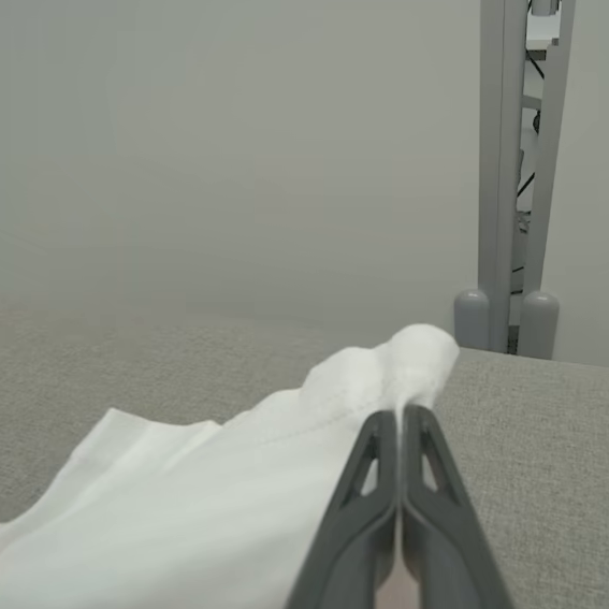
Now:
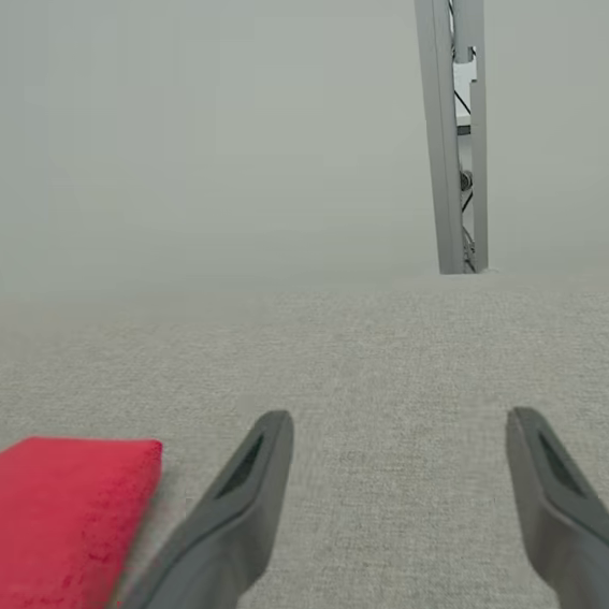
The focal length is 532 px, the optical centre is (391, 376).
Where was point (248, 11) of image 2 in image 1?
out of view
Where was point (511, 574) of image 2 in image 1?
out of view
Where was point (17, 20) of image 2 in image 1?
out of view
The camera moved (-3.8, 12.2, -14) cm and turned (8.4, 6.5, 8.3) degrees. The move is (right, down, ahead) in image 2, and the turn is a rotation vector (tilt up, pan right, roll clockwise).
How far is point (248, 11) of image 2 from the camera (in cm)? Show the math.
Same point in image 1: out of view, so can't triangulate
Estimated depth ≈ 59.4 cm
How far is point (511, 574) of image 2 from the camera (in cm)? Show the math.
Same point in image 1: out of view, so can't triangulate
Estimated depth ≈ 18.9 cm
